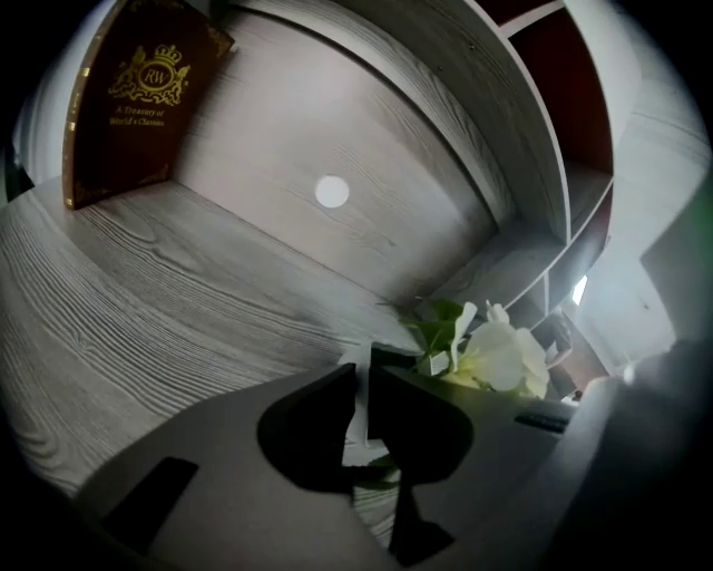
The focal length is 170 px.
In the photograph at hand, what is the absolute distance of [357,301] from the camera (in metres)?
0.29

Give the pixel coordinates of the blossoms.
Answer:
(501, 355)

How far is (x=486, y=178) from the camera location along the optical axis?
0.688 feet

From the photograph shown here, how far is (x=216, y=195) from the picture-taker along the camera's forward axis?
0.634 feet

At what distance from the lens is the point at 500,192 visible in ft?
0.73

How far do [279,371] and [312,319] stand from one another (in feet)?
0.25

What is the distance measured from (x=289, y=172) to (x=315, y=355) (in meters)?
0.24

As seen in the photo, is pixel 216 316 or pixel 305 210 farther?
pixel 305 210

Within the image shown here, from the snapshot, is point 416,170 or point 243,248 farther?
point 416,170

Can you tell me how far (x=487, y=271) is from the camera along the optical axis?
11.04 inches

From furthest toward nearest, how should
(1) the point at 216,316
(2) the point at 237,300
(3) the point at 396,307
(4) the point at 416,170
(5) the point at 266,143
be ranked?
(3) the point at 396,307 > (4) the point at 416,170 > (5) the point at 266,143 > (2) the point at 237,300 > (1) the point at 216,316

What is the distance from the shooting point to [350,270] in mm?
316

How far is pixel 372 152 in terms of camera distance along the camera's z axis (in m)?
0.19

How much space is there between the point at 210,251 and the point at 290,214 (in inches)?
4.98

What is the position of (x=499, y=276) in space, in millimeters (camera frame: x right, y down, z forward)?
(259, -15, 256)

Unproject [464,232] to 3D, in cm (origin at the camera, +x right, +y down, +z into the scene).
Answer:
(20.3, -10.0, 28.6)

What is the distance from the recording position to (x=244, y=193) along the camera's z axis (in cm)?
20.2

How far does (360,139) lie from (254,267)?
0.21 m
